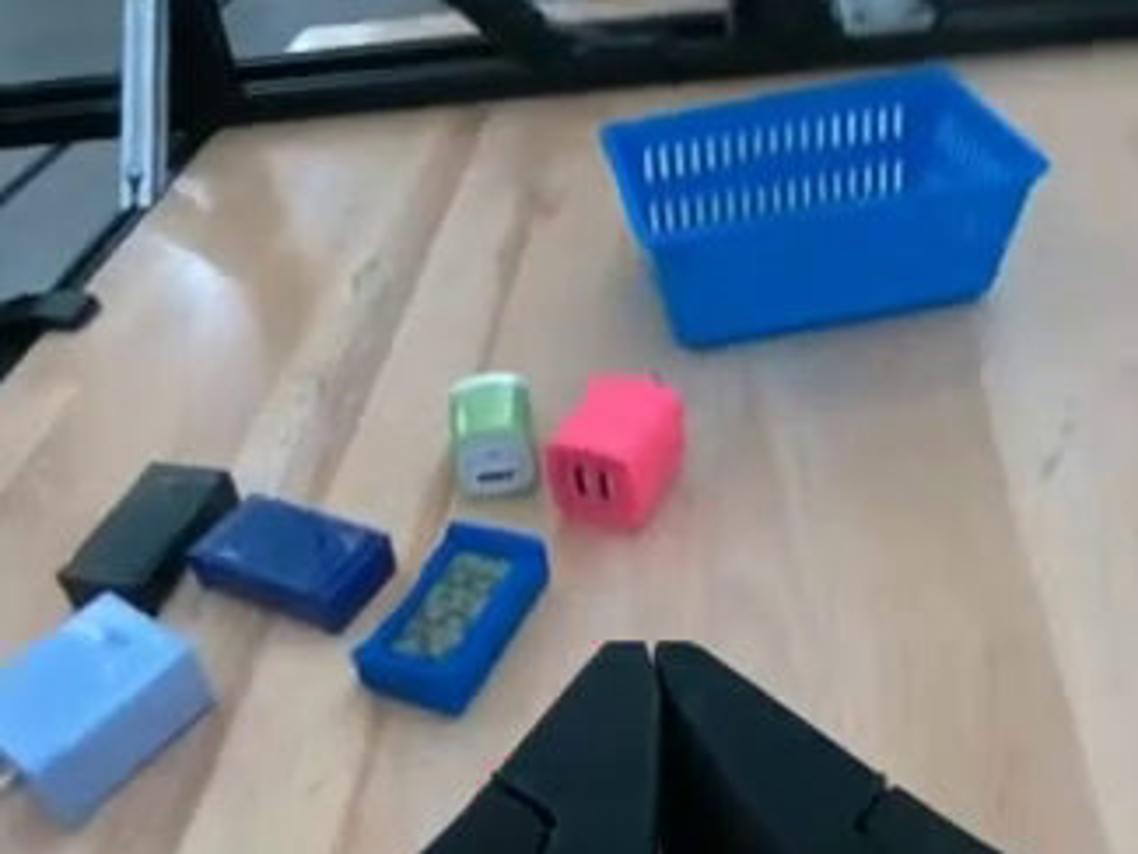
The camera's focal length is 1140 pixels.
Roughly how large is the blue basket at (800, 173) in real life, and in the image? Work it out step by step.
Actual size ~ 14.9 cm
Edges: (638, 239), (1045, 166)
Apparent size = sqrt((1045 - 638)**2 + (239 - 166)**2) = 413 px
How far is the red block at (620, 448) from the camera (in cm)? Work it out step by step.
Actual size ~ 5.2 cm
Edges: (575, 516), (663, 385)
Apparent size = sqrt((663 - 575)**2 + (516 - 385)**2) = 158 px
Depth = focal length * actual size / apparent size = 1140 * 5.2 / 158 = 37.5 cm
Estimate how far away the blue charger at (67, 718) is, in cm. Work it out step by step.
Actual size ~ 4.8 cm
Edges: (15, 660), (125, 782)
Apparent size = sqrt((125 - 15)**2 + (782 - 660)**2) = 164 px
Depth = focal length * actual size / apparent size = 1140 * 4.8 / 164 = 33.4 cm
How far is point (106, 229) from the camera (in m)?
0.64
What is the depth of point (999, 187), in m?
0.41
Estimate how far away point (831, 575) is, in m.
0.35
